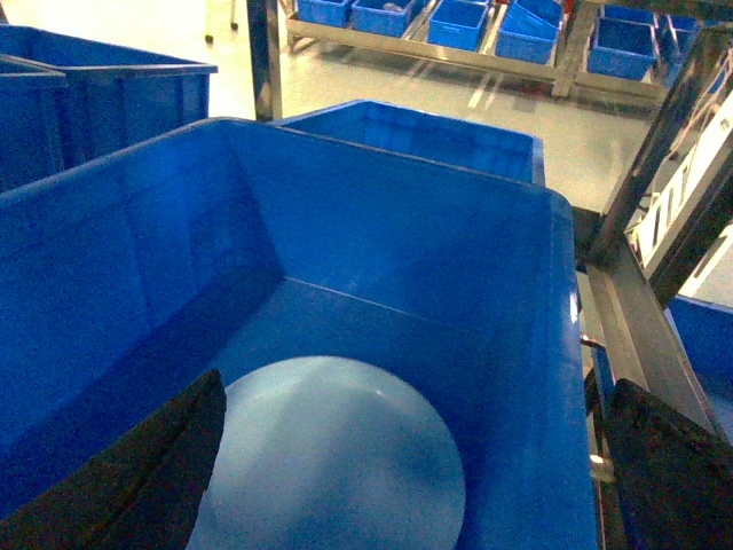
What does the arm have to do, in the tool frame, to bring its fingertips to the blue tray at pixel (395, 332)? right: 0.009 m, down: 0.201 m, forward: 0.297 m
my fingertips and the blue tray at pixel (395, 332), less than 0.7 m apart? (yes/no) yes
